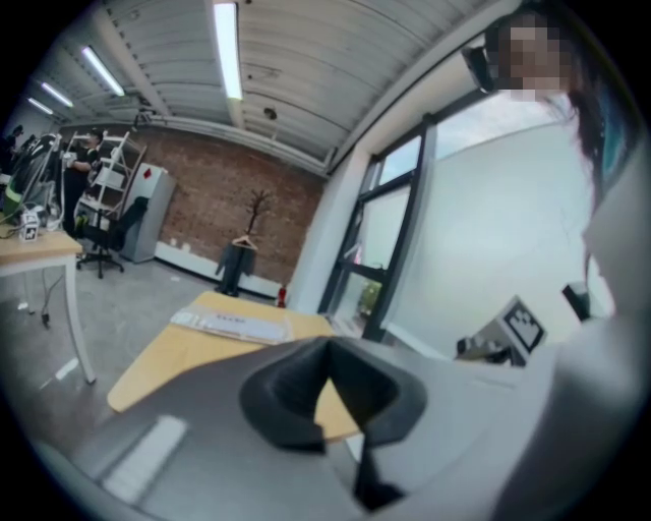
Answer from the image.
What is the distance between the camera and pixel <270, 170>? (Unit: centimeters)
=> 241 cm
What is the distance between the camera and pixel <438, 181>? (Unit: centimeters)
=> 85 cm
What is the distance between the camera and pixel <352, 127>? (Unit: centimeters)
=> 172 cm
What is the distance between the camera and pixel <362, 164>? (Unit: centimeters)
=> 176 cm
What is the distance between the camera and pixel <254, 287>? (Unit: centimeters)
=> 251 cm
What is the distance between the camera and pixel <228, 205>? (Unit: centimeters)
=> 226 cm
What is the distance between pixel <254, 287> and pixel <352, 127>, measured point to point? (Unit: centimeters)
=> 294 cm
